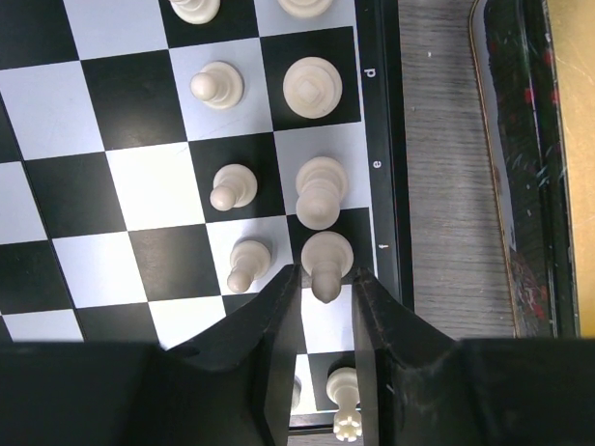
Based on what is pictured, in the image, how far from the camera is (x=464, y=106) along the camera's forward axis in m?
0.157

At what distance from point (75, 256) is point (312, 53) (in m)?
0.122

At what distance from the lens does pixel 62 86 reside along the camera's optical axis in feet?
0.505

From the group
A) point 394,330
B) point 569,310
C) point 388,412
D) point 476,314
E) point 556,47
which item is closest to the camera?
point 388,412

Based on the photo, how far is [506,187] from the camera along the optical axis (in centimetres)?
15.2

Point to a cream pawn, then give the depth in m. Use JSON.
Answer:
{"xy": [249, 264], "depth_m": 0.156}

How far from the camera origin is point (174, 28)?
0.144 metres

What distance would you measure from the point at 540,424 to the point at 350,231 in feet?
0.434

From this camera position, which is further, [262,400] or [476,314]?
[476,314]

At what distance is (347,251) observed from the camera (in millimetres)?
158

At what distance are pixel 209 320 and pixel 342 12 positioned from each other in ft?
0.425

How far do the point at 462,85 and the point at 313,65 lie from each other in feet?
0.197

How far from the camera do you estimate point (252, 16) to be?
0.459 ft

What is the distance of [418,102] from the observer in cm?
15.8

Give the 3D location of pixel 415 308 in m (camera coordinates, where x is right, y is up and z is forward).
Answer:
(0.054, -0.039, 0.187)

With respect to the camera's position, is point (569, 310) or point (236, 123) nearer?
point (569, 310)

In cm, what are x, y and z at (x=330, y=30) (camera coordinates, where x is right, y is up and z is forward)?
(1.1, 6.4, 13.8)

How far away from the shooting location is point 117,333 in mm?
186
